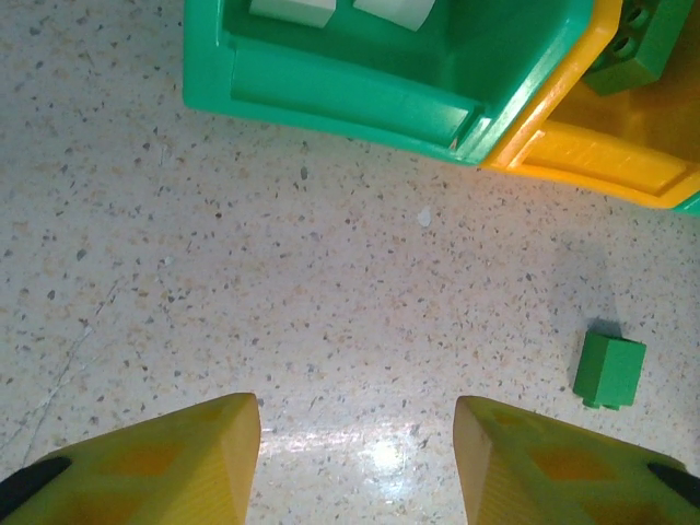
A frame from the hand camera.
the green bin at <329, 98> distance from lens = 15 cm
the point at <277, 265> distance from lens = 19 cm
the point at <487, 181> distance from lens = 22 cm
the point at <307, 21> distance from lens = 17 cm
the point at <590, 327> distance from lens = 25 cm
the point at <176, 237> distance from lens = 18 cm
